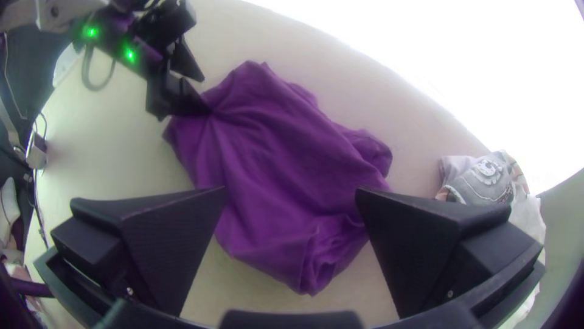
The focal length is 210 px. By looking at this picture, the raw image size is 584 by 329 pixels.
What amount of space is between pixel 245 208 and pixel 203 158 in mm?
75

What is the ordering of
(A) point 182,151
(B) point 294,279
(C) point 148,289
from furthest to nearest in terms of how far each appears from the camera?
(A) point 182,151
(B) point 294,279
(C) point 148,289

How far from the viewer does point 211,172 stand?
0.670 ft

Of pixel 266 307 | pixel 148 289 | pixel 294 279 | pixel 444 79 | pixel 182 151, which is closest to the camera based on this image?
pixel 148 289

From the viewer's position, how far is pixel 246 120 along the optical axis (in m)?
0.228

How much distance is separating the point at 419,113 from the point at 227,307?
392 mm

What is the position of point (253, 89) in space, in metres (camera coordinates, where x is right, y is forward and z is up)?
(-0.046, 0.239, 0.059)

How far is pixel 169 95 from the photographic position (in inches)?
7.32

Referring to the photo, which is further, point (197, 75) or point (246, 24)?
point (246, 24)

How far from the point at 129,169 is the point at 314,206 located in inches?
10.58

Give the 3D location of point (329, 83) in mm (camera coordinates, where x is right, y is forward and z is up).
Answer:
(58, 317, 88)

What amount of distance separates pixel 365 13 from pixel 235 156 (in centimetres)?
48.0

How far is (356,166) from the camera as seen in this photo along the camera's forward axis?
0.196 m

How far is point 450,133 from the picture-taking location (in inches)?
11.28

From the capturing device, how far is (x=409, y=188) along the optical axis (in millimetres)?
245

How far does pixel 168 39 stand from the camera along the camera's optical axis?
0.581 feet

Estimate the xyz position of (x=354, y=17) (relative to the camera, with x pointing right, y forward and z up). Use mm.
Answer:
(146, 420, 288)

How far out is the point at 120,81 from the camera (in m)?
0.316

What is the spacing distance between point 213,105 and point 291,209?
16.0 centimetres

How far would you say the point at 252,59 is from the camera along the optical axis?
1.100 feet

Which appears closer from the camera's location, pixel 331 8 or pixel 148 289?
pixel 148 289

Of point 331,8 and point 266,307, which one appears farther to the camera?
point 331,8

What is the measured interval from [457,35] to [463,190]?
1.506 feet
